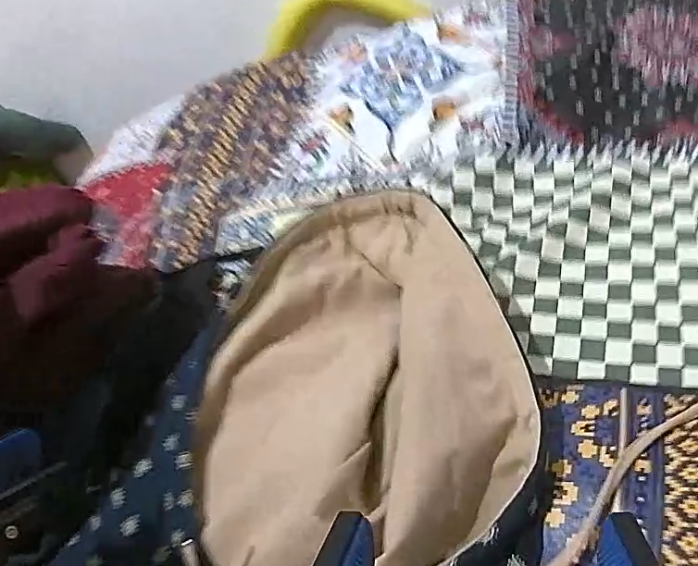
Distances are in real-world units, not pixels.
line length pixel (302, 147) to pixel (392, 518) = 367 mm
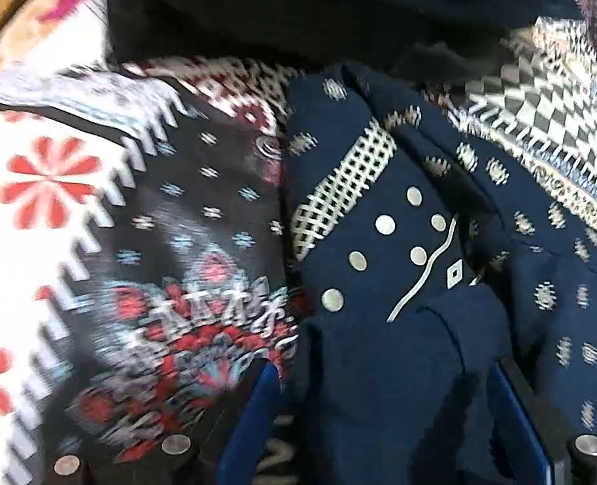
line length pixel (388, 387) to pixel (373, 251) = 50 mm
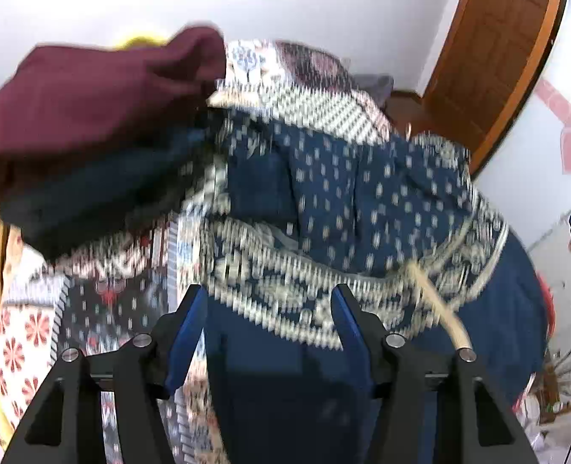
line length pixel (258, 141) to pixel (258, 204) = 103 mm
